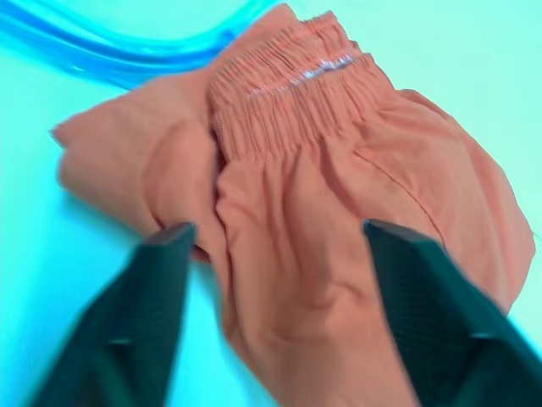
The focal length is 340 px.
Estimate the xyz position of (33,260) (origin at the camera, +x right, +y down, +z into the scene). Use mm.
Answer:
(-95, 24, 135)

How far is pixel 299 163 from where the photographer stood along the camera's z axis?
160 millimetres

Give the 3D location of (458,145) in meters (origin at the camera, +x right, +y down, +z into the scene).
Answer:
(0.104, -0.031, 0.179)

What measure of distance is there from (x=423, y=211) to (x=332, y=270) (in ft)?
0.171

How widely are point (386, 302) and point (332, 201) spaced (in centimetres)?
7.2

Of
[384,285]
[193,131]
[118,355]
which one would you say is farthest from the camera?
[193,131]

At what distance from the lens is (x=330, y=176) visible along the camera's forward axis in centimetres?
15.8

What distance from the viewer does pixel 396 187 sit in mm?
156

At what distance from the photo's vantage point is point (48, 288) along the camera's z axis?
0.432 ft

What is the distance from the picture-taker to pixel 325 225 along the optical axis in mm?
148

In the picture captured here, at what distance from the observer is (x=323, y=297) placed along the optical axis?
0.139 m

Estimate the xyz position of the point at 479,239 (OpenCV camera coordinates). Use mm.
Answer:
(109, 19, 169)

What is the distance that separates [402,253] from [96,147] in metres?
0.111

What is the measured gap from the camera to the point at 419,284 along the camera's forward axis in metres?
0.071

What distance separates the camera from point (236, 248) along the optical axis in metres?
0.145

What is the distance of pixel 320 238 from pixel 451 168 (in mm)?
79

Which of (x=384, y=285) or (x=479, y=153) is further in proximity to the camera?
(x=479, y=153)

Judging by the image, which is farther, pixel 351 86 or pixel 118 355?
pixel 351 86

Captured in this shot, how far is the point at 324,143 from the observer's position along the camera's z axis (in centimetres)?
16.2

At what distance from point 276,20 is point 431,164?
0.378 feet

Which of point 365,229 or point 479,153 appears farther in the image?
point 479,153

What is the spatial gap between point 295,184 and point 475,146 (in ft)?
0.403

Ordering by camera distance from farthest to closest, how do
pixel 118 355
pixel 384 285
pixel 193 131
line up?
pixel 193 131
pixel 384 285
pixel 118 355
